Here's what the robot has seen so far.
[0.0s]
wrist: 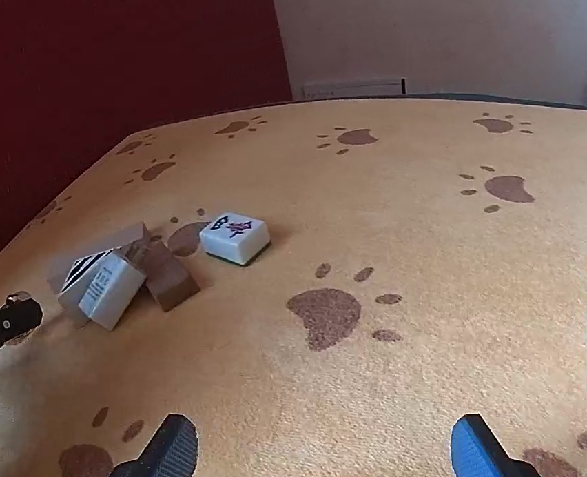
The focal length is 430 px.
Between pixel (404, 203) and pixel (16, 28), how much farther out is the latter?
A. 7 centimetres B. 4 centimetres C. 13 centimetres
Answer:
C
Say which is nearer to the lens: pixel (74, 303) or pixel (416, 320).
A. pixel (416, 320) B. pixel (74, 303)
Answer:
A
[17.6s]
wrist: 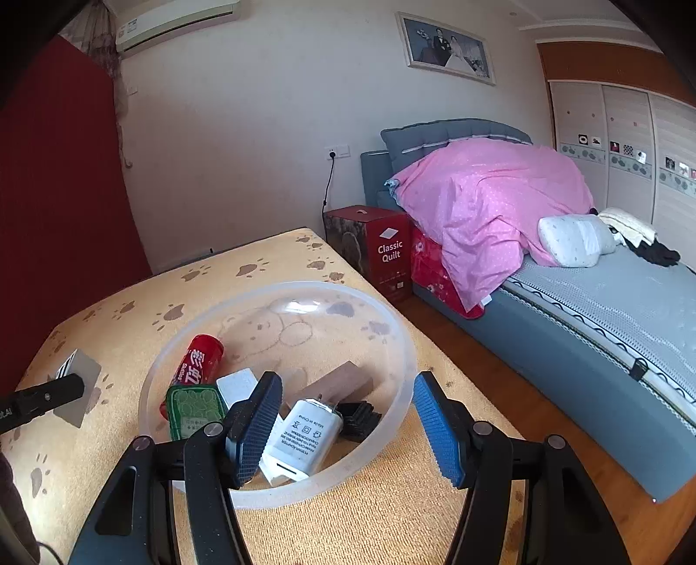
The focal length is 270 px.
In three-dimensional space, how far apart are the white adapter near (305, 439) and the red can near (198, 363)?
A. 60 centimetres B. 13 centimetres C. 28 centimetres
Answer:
B
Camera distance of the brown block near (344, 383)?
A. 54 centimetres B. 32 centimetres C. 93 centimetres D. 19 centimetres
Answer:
D
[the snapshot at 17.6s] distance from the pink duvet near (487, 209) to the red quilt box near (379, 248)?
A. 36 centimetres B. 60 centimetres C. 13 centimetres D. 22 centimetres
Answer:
B
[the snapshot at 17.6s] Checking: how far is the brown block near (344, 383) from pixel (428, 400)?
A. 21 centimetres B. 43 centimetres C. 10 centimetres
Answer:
C
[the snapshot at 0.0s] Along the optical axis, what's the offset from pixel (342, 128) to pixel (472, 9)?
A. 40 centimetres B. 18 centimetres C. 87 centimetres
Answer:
C
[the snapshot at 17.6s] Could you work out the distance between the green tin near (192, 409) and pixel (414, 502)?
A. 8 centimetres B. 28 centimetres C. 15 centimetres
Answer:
C
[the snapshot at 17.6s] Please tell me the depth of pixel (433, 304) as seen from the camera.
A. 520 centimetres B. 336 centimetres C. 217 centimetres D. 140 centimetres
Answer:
D
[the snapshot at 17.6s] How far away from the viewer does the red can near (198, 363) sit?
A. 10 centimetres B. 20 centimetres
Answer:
B
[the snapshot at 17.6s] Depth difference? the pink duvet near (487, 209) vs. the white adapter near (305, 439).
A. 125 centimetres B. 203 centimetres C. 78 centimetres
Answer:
C
